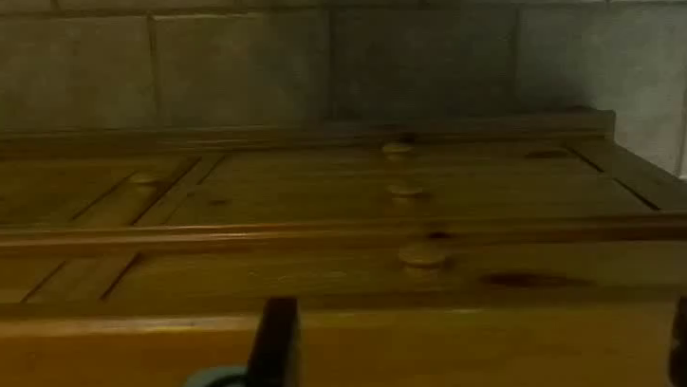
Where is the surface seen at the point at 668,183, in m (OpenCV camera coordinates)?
(0.404, -0.012, 0.859)

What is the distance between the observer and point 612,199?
2.590 ft

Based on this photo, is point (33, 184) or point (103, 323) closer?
point (103, 323)

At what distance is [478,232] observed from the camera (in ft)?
2.218

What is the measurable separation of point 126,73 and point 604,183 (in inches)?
32.42

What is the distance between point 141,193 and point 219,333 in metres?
0.527

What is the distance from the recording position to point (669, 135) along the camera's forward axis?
4.232ft

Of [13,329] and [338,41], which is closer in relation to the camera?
[13,329]

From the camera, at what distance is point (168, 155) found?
1136 millimetres

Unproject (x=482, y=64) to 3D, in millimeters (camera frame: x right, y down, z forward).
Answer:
(246, -228, 1240)

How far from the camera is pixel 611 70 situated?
125.0cm

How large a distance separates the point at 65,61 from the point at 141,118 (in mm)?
157

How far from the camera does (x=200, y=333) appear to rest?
0.407 meters

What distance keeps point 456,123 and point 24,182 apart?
2.241 feet

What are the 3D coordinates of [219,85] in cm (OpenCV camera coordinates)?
(-21.8, -18.9, 124.7)

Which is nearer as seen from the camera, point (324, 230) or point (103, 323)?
point (103, 323)

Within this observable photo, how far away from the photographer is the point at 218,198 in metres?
0.845

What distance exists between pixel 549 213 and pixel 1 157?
89.2cm

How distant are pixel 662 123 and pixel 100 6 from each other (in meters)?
1.022

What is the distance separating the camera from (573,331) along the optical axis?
16.04 inches

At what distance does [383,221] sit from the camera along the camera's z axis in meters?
0.712

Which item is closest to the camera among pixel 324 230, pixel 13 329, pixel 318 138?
pixel 13 329

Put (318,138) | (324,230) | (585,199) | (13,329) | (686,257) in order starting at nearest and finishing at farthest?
(13,329) < (686,257) < (324,230) < (585,199) < (318,138)
